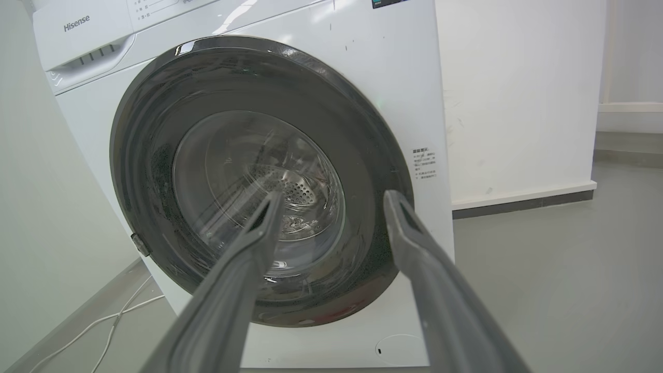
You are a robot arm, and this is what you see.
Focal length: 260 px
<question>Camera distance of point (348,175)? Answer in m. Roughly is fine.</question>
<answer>0.36</answer>
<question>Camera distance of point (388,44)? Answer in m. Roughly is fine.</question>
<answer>0.30</answer>
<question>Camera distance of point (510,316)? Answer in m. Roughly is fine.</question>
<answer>0.60</answer>
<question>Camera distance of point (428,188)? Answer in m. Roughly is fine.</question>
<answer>0.36</answer>
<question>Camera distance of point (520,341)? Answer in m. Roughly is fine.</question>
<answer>0.54</answer>
